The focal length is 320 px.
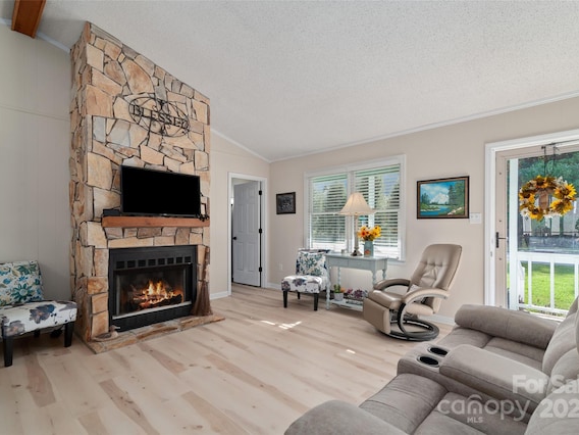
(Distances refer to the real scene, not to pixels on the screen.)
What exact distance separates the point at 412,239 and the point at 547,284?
1.90 metres

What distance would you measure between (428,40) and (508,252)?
2.81 m

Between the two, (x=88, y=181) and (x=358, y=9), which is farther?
(x=88, y=181)

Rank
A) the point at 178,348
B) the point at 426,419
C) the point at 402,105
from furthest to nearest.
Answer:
the point at 402,105 → the point at 178,348 → the point at 426,419

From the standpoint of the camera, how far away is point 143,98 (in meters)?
3.78

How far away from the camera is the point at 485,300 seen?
3.66 m

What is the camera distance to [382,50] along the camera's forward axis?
2930 millimetres

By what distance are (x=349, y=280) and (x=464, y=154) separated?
8.03 feet

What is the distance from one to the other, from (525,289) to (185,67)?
5349mm

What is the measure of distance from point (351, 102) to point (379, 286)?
91.1 inches

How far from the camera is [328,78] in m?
3.47

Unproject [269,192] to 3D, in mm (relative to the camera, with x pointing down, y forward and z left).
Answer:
(-498, 6292, 394)

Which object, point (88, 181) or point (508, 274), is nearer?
point (88, 181)

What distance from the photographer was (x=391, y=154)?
4525mm

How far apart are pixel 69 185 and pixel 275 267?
358 centimetres

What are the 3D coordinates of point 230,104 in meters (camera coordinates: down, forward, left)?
(-1.59, 4.47, 0.83)

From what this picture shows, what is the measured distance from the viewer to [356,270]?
16.3 feet

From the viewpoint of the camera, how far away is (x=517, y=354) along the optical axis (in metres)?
1.82

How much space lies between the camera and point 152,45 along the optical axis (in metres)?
3.52

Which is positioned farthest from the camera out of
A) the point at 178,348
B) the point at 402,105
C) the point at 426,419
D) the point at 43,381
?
the point at 402,105

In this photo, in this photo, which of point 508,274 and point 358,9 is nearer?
point 358,9

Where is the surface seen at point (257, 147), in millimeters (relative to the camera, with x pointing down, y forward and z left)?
(-1267, 5727, 581)

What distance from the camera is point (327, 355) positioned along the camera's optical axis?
2994 millimetres
